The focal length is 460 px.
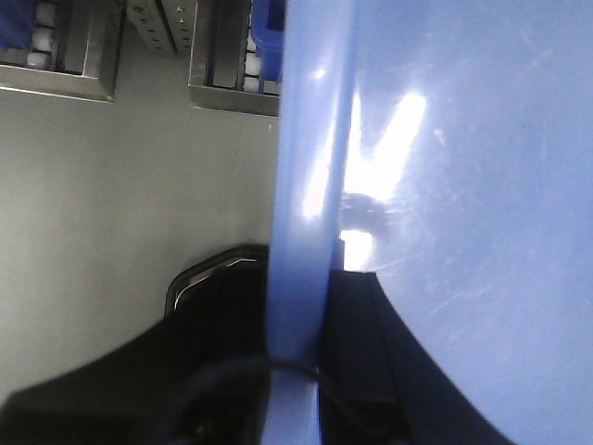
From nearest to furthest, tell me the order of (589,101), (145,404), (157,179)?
(145,404)
(589,101)
(157,179)

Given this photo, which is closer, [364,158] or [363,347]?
[363,347]

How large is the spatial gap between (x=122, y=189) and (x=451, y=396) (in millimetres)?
1007

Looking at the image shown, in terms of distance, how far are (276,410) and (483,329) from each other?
5.52 inches

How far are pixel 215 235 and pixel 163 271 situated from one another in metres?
0.139

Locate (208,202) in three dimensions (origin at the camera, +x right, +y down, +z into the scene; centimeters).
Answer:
(-17.8, 0.1, 104.5)

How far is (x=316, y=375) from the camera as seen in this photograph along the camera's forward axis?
0.306 feet

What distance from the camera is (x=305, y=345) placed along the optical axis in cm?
9.9

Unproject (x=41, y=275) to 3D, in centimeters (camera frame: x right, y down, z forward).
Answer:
(-52.3, 15.8, 98.5)

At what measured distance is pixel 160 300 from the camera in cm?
106.5

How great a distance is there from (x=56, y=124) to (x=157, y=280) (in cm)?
39.7

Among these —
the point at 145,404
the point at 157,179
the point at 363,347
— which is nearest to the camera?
the point at 145,404

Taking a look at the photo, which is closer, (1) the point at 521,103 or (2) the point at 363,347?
(2) the point at 363,347

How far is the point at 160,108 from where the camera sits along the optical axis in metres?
1.023

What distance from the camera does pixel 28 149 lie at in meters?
0.994

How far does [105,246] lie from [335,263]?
3.170ft

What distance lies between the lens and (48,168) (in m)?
1.009

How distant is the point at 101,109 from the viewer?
3.376 ft

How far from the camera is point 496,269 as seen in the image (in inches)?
8.03

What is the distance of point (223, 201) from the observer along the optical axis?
3.505 feet

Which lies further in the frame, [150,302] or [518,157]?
[150,302]

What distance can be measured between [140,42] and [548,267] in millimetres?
1230

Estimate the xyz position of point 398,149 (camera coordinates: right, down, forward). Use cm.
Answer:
(4.7, -2.2, 19.2)
